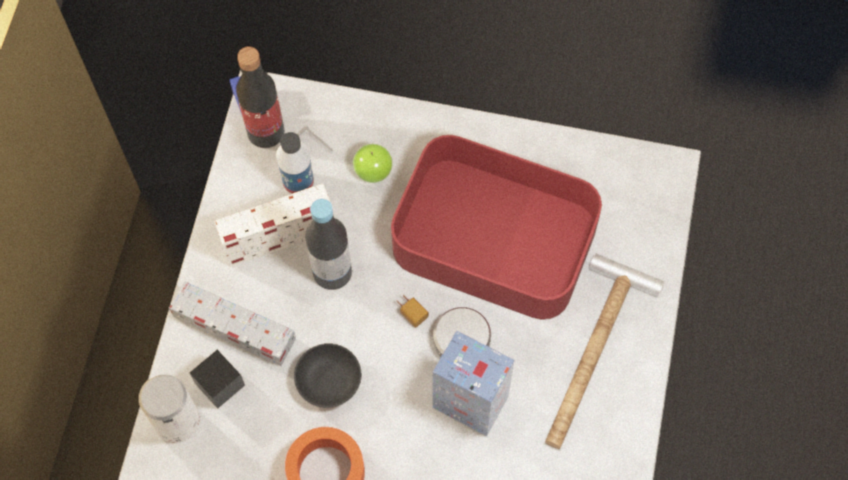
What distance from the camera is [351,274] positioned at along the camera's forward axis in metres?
2.140

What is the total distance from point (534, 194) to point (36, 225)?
0.825 m

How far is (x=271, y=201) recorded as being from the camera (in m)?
2.100

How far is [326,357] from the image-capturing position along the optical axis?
2.086 meters

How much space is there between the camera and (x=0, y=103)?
6.889 ft

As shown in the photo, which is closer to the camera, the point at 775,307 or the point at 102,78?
the point at 775,307

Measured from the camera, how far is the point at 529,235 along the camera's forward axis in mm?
2166

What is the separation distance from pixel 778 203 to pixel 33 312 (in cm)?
146.6

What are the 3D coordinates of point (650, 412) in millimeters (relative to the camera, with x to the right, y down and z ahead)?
(329, 250, 2057)

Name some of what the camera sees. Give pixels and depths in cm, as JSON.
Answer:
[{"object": "box", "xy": [268, 226], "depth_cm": 208.3}]

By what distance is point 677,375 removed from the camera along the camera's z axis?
107.06 inches

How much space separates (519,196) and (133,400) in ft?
3.110

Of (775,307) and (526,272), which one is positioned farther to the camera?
(775,307)

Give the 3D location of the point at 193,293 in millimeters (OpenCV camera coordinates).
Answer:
(-341, 79, 2094)

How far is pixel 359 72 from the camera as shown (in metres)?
2.990

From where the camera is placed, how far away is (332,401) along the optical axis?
81.00 inches

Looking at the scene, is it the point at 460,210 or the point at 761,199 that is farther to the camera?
the point at 761,199

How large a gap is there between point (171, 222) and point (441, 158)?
2.774 ft
